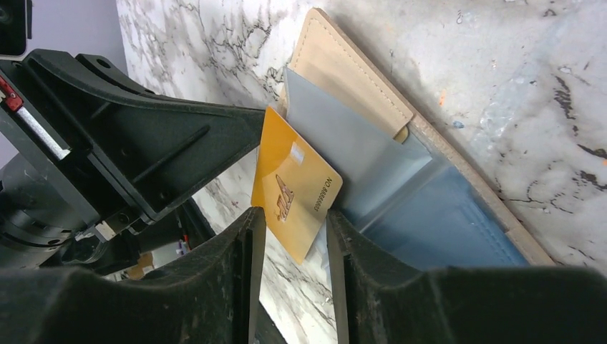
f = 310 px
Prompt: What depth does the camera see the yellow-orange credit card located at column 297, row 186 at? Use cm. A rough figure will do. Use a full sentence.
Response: From where the picture was taken, the yellow-orange credit card located at column 297, row 186 is about 15 centimetres away.

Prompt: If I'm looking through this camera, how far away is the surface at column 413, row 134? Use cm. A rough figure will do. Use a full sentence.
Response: In this image, the depth of the surface at column 413, row 134 is roughly 11 centimetres.

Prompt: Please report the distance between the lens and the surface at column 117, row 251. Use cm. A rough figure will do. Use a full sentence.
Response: The z-distance from the camera to the surface at column 117, row 251 is 33 centimetres.

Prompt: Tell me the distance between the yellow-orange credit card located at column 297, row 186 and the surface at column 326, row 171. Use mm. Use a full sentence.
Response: Going straight from the yellow-orange credit card located at column 297, row 186 to the surface at column 326, row 171 covers 22 millimetres.

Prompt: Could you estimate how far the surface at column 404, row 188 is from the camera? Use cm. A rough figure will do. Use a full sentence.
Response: The distance from the camera to the surface at column 404, row 188 is 11 centimetres.

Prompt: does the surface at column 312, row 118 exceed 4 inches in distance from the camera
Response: Yep.

